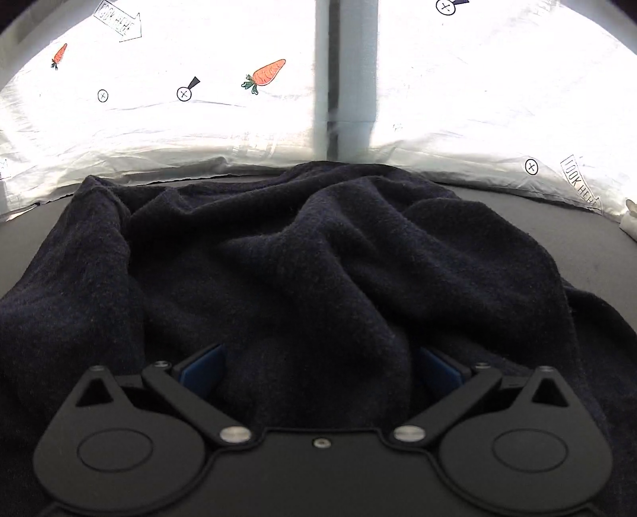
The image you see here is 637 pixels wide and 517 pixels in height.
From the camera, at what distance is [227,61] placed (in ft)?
1.07

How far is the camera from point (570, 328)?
131mm

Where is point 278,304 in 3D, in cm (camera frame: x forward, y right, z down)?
(14.9, -2.4, 1.4)

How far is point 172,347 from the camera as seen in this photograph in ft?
0.47

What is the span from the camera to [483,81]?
0.30 metres

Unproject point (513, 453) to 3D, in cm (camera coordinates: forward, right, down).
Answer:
(4.3, 3.8, 3.6)

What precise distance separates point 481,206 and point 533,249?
0.05 metres

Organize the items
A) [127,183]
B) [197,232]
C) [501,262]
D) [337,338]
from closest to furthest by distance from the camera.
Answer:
1. [337,338]
2. [501,262]
3. [197,232]
4. [127,183]

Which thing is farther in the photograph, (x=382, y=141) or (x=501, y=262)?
(x=382, y=141)

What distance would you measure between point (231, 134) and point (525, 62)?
0.46 metres

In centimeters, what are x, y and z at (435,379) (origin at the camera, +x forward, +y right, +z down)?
(10.8, 4.4, 4.1)

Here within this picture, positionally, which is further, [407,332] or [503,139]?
[503,139]

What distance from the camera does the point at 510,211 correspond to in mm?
329

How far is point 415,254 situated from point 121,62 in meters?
0.55

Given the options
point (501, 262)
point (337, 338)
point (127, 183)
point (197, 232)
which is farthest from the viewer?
point (127, 183)

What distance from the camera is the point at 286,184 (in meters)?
0.23

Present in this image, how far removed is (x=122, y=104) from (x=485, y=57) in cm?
58.5

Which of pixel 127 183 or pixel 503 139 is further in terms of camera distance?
pixel 127 183

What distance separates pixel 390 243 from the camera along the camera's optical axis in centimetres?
16.3

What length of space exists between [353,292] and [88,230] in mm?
165

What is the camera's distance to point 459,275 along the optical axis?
0.16m

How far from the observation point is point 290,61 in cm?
32.0

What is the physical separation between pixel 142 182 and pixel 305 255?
1.446 ft
